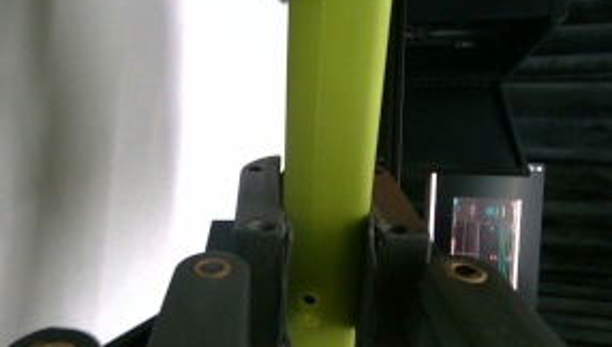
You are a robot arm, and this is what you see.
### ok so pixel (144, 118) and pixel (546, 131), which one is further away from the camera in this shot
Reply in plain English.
Between pixel (144, 118) and pixel (546, 131), the more distant from the lens is pixel (546, 131).

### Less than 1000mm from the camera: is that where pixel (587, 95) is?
Nope

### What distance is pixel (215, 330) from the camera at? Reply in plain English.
By my estimate, pixel (215, 330) is 56mm from the camera.

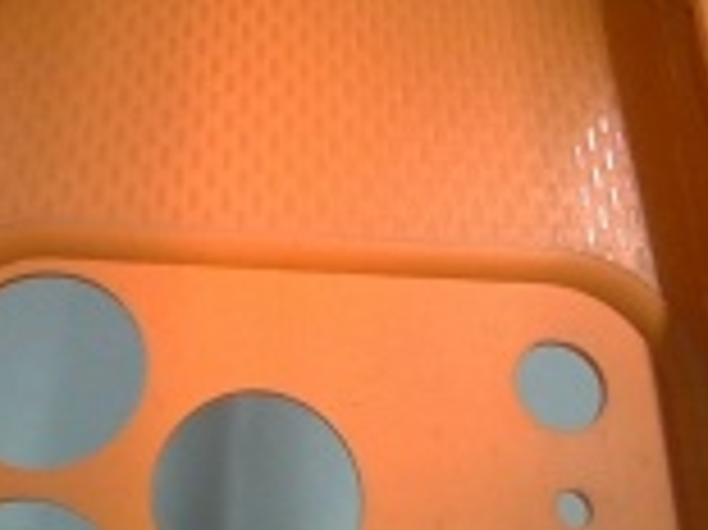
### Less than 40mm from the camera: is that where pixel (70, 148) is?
Nope

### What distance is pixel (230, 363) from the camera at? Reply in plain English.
By my estimate, pixel (230, 363) is 82mm from the camera.

